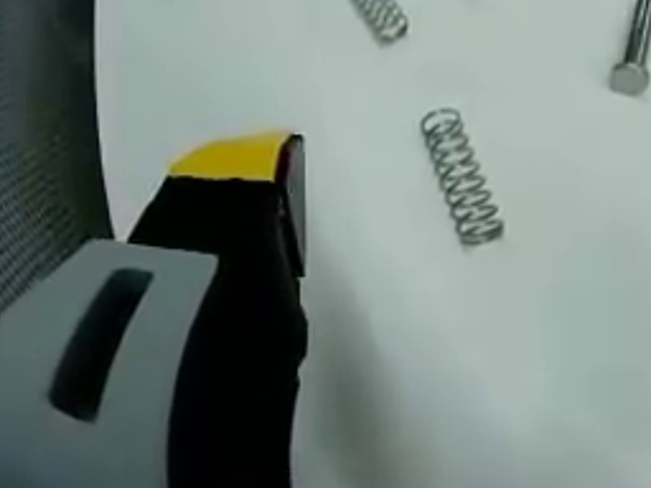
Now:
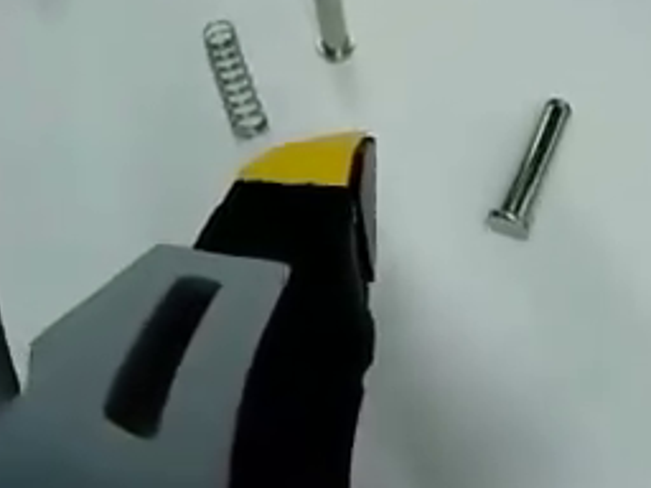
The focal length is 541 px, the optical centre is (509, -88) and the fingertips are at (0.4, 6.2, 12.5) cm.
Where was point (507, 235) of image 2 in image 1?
[625, 92]
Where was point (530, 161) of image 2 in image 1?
[637, 30]
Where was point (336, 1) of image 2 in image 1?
out of view
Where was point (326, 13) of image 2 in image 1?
out of view
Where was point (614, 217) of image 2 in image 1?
out of view
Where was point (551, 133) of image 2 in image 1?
[647, 14]
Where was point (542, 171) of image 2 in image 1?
[647, 37]
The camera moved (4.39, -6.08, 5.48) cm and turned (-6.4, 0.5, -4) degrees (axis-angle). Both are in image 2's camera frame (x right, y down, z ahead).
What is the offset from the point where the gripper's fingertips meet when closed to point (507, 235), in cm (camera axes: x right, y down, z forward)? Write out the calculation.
Match in image 1: (625, 92)
Lens distortion: too large to triangulate
Depth ≈ 16.9 cm
Right of the camera ≈ -0.1 cm
Down from the camera ≈ 11.6 cm
Offset = (right, down, depth) - fingertips = (-0.1, 11.6, 16.9) - (0.4, 6.2, 12.5) = (-0.5, 5.4, 4.4) cm
If I closed now, would that point be between the fingertips? no
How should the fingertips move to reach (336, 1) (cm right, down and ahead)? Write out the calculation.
Match in image 1: out of view, so can't triangulate
Depth ≈ 19.6 cm
Right of the camera ≈ -6.6 cm
Down from the camera ≈ 3.4 cm
Offset = (right, down, depth) - fingertips = (-6.6, 3.4, 19.6) - (0.4, 6.2, 12.5) = (-7.0, -2.8, 7.1) cm
If I closed now, would that point be between the fingertips? no
